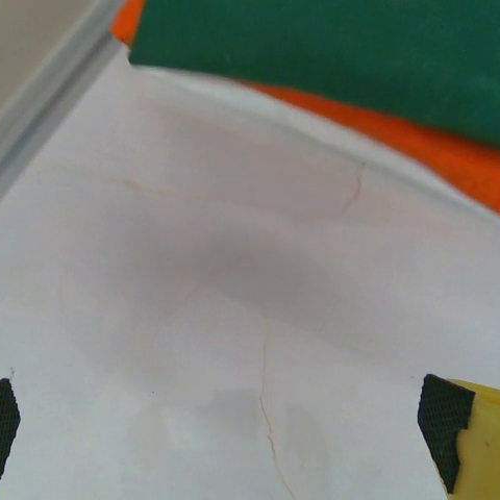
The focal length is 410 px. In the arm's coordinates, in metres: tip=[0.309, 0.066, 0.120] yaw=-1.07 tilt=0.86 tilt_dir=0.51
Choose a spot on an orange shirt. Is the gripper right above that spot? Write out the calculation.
Orange shirt: at (464, 167)
Where the gripper would land: (217, 416)
Gap right in the picture: about 0.120 m
Gap up in the picture: about 0.109 m
Picture right, in the arm's axes = (cos(yaw), sin(yaw)) = (cos(-1.07), sin(-1.07)) = (0.480, -0.877)
Picture up, in the arm's axes = (-sin(yaw), cos(yaw)) = (0.877, 0.480)
Move = gap right * picture right + gap up * picture up = 0.120 * (0.480, -0.877) + 0.109 * (0.877, 0.480) = (0.153, -0.053) m
Goal = tip + move = (0.309, 0.066) + (0.153, -0.053) = (0.462, 0.013) m
Distance to move = sqrt(0.153^2 + (-0.053)^2) = 0.162 m
Lined up (within 0.02 m)? 0.162 >= 0.02, so no
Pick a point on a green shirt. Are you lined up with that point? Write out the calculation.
Green shirt: at (344, 52)
Where the gripper would land: (217, 416)
Gap right in the picture: about 0.058 m
Gap up in the picture: about 0.145 m
Picture right, in the arm's axes = (cos(yaw), sin(yaw)) = (cos(-1.07), sin(-1.07)) = (0.480, -0.877)
Picture up, in the arm's axes = (-sin(yaw), cos(yaw)) = (0.877, 0.480)
Move = gap right * picture right + gap up * picture up = 0.058 * (0.480, -0.877) + 0.145 * (0.877, 0.480) = (0.155, 0.019) m
Goal = tip + move = (0.309, 0.066) + (0.155, 0.019) = (0.464, 0.085) m
Distance to move = sqrt(0.155^2 + 0.019^2) = 0.156 m
Lined up (within 0.02 m)? 0.156 >= 0.02, so no
